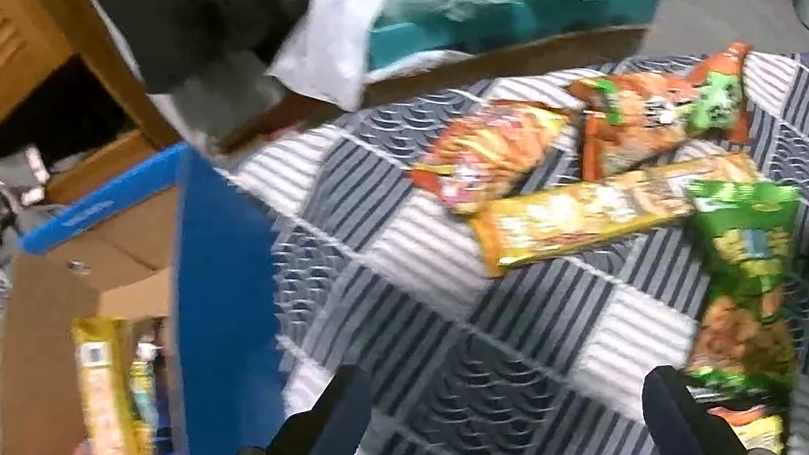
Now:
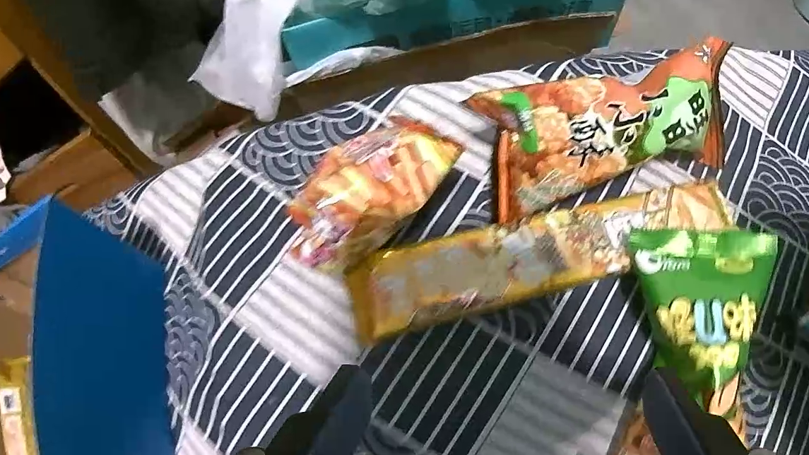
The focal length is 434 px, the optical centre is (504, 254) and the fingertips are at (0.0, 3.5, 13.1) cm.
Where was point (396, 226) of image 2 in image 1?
[516, 178]
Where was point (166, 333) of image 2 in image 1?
[277, 285]
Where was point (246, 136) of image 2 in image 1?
[357, 116]
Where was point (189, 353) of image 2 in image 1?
[308, 299]
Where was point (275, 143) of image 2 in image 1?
[388, 121]
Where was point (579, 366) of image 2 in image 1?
[654, 293]
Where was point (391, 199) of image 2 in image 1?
[516, 155]
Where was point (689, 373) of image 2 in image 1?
[741, 286]
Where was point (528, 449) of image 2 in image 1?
[622, 362]
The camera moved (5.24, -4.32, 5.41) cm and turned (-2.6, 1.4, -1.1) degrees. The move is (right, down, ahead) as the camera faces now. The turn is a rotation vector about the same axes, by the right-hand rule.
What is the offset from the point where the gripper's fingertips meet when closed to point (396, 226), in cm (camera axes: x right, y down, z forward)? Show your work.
In image 1: (516, 178)
Lens distortion: small
Corrected for the turn = (516, 178) rotated by (2.6, -1.4, 1.1) degrees = (507, 158)
Shift in x = 507 - 396 = 111 px
Pixels from centre = 507 - 504 = 3 px
Depth = (focal length · move right - pixels from centre · move ahead) / shift = (434 · 5.24 - 3 · 5.41) / 111 = (2274.16 - 16.23) / 111 = 2257.93 / 111 = 20.3 cm
Right of the camera = (x - centre x) · depth / focal length = (396 - 504) · 20.3 / 434 = -5.1 cm
Down from the camera = (y - centre y) · depth / focal length = (226 - 254) · 20.3 / 434 = -1.3 cm
Offset = (right, down, depth) - fingertips = (-5.1, -1.3, 20.3) - (0.0, 3.5, 13.1) = (-5.1, -4.8, 7.2) cm
Would closing now pinch that exact spot? no
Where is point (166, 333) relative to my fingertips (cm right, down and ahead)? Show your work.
In image 1: (277, 285)
Lens distortion: too large to triangulate
Estimated depth ≈ 20.7 cm
Right of the camera ≈ -21.2 cm
Down from the camera ≈ 4.9 cm
Offset = (right, down, depth) - fingertips = (-21.2, 4.9, 20.7) - (0.0, 3.5, 13.1) = (-21.2, 1.4, 7.6) cm
Would closing now pinch that exact spot? no
